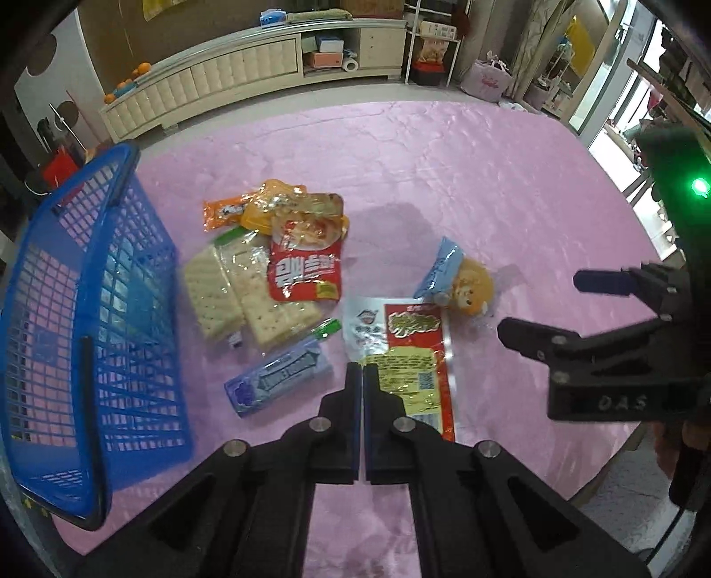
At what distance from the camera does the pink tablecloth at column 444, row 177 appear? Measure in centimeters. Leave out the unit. 25.4
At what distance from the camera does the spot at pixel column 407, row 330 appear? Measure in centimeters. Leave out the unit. 18.7
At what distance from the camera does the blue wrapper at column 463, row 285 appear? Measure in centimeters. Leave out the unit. 18.8
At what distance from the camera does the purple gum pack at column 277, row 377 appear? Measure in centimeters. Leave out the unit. 16.3
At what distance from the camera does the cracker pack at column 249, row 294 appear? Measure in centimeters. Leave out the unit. 17.8
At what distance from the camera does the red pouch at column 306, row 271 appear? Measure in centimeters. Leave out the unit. 18.9
